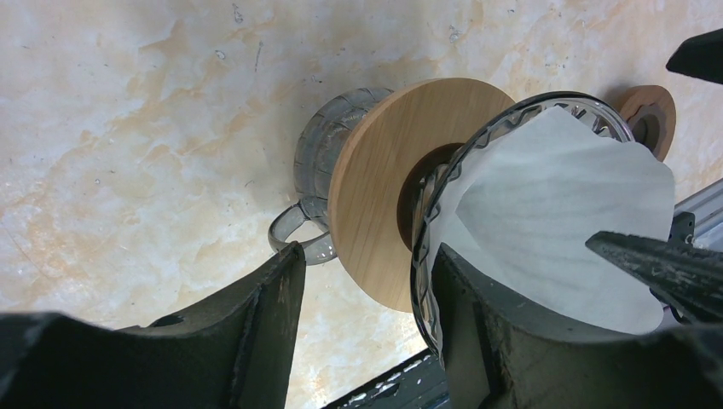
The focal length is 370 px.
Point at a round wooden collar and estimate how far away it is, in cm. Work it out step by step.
Position in the image: (432, 114)
Edge pixels: (353, 277), (451, 78)
Size in pixels = sqrt((451 - 353)^2 + (277 - 78)^2) = 222 px
True size ≈ 10.1 cm
Distance from the camera = focal length * true size / size in pixels = 370 * 10.1 / 222 = 16.8 cm
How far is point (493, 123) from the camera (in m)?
0.11
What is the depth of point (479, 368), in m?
0.09
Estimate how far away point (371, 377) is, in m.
0.34
